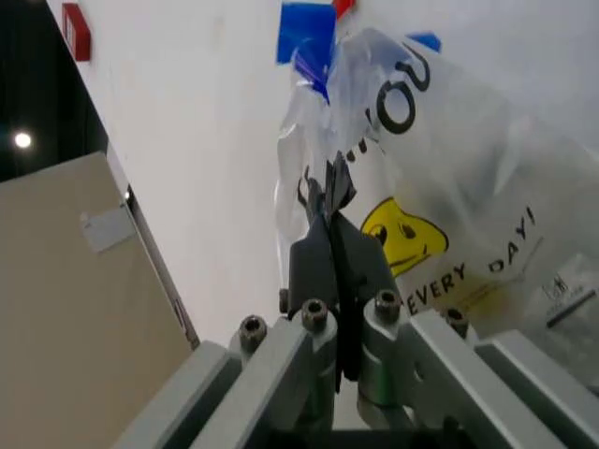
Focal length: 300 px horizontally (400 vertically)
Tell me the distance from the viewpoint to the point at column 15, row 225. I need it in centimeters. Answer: Around 172.9 cm.
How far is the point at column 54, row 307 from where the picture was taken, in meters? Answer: Around 1.716 m.
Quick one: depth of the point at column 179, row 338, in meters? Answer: Around 2.049 m.
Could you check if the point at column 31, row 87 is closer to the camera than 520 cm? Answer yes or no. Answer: Yes.
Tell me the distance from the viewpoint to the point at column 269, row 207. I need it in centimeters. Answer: Around 57.1 cm.
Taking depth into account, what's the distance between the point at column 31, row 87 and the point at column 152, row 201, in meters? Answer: Around 3.571 m.
